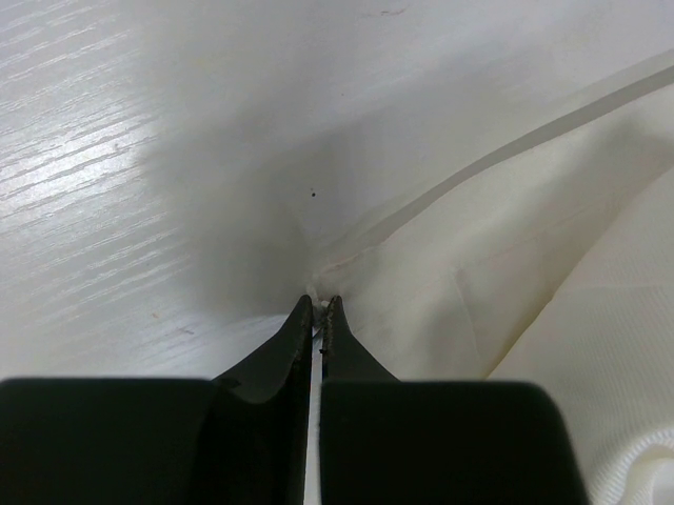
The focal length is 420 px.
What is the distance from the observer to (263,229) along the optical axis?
0.446 ft

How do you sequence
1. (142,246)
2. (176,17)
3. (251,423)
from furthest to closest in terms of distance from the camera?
(142,246), (176,17), (251,423)

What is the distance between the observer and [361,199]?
0.146m

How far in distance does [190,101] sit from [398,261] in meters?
0.090

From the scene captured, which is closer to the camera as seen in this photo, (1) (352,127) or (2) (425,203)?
(1) (352,127)

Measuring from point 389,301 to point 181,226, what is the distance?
8.2 cm

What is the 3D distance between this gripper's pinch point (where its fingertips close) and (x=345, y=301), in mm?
13

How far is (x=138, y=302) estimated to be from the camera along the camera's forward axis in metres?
0.134

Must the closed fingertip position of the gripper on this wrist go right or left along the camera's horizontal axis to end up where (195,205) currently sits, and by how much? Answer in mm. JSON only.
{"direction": "left", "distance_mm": 37}

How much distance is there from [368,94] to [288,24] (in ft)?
0.099

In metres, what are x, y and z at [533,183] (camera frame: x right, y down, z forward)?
(0.077, -0.029, 0.162)

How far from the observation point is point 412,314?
170mm

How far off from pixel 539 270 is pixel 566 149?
5.2 cm

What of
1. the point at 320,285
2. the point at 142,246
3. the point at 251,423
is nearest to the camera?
the point at 251,423

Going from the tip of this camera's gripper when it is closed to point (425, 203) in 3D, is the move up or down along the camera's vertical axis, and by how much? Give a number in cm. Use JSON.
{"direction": "up", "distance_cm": 3.6}

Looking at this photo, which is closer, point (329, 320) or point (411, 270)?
point (329, 320)

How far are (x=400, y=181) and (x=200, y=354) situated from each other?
0.311 ft

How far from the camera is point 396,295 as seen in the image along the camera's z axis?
0.164 metres

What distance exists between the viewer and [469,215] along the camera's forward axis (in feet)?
0.523

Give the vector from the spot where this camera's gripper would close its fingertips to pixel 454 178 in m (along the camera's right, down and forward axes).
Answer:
(0.050, -0.046, 0.004)

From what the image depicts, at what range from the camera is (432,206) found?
15.5 cm

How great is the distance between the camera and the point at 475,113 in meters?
0.141

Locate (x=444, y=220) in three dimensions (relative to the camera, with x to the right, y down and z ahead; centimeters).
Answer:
(4.1, -1.4, 15.8)

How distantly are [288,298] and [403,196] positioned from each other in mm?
56

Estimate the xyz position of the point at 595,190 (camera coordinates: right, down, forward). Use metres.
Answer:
(0.108, -0.027, 0.171)

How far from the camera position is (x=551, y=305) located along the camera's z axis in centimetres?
18.7
